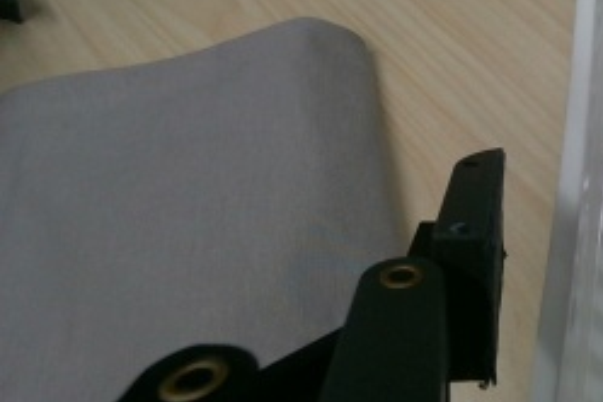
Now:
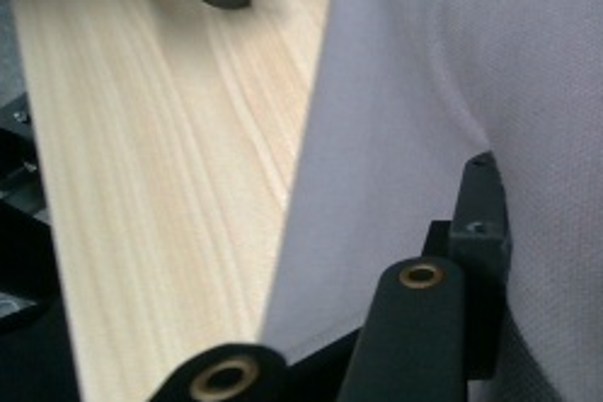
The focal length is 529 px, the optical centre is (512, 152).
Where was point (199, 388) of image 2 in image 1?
on the gripper
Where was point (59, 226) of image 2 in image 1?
out of view
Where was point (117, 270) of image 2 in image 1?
out of view
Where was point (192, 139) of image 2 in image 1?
out of view
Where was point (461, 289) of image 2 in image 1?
on the gripper
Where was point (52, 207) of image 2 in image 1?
out of view
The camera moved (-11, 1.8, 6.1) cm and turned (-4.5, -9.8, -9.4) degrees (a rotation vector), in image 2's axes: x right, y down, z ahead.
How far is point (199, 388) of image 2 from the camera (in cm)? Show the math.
Match in image 1: it moves with the camera, so can't triangulate
Depth ≈ 5.5 cm
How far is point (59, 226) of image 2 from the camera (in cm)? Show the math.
Match in image 1: out of view, so can't triangulate
Depth ≈ 19.3 cm
